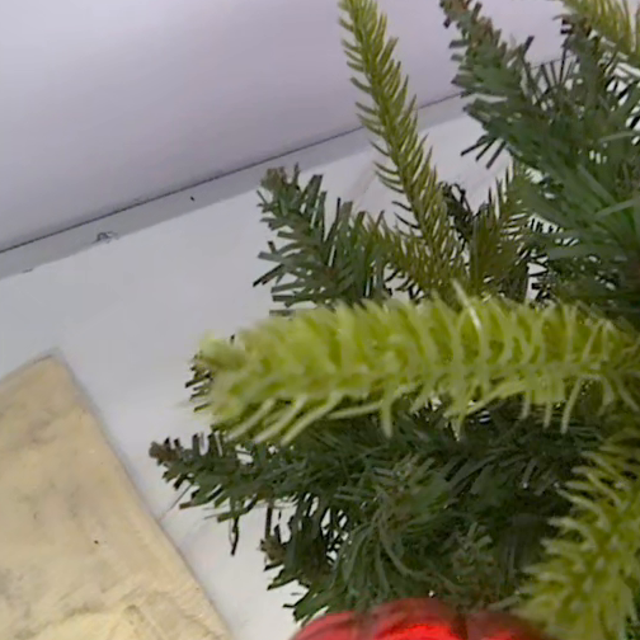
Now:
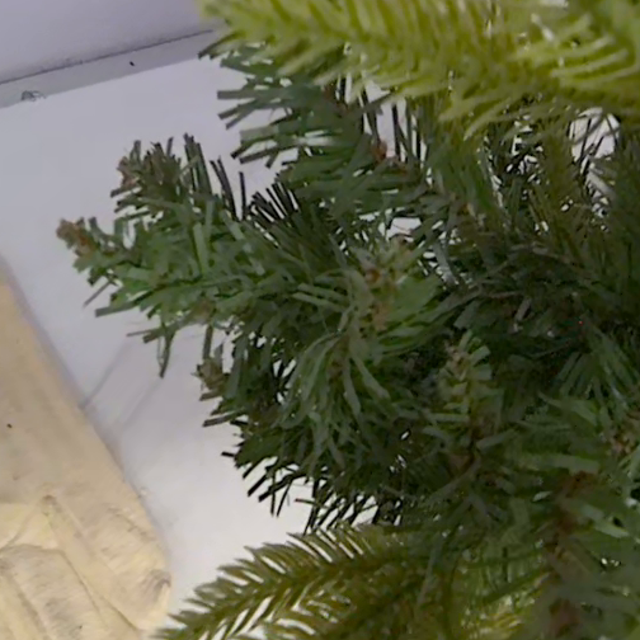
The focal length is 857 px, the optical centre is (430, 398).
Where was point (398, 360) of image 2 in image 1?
[420, 538]
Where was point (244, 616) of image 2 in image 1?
out of view
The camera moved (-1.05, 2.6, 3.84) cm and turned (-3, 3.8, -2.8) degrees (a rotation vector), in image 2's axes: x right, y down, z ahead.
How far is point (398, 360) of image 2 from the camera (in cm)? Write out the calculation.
Match in image 1: (420, 538)
Lens distortion: small, but non-square pixels can throw off triangulation
Depth ≈ 15.9 cm
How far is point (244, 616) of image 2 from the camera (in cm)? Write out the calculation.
Match in image 1: out of view, so can't triangulate
Depth ≈ 19.1 cm
